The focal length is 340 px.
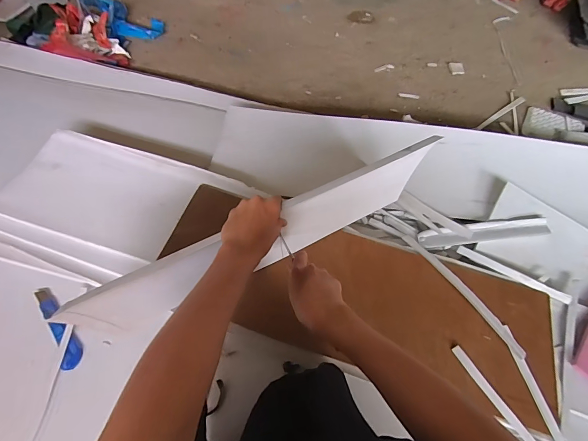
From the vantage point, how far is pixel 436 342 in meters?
0.574

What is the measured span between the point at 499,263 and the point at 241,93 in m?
0.795

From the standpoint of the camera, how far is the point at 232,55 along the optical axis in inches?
41.98

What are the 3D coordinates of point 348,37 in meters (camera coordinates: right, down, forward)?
(0.188, -0.631, 1.117)

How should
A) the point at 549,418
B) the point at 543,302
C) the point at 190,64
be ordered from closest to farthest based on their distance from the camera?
the point at 549,418 < the point at 543,302 < the point at 190,64

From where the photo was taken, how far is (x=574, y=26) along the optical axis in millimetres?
1108

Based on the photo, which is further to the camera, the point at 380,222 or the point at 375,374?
the point at 380,222

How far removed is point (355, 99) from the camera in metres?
0.994

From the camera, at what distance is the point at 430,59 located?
107.6 centimetres

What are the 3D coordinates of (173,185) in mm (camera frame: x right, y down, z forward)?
(-245, -73, 704)

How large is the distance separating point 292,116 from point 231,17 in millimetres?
607

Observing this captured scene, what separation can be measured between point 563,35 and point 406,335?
4.272 feet

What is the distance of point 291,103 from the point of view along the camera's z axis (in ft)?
3.208

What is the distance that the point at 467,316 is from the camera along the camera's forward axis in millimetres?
586

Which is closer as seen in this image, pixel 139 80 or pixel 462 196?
pixel 462 196

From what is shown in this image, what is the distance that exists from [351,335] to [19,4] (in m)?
1.489

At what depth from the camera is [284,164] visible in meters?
0.782

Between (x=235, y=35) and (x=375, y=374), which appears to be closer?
(x=375, y=374)

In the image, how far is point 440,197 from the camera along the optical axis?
762 millimetres

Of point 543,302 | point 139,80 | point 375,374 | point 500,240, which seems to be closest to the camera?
point 375,374

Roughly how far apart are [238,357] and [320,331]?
0.287m

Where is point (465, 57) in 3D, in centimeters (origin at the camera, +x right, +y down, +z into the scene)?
(57.8, -55.0, 107.9)

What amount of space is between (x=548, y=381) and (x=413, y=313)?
0.731ft
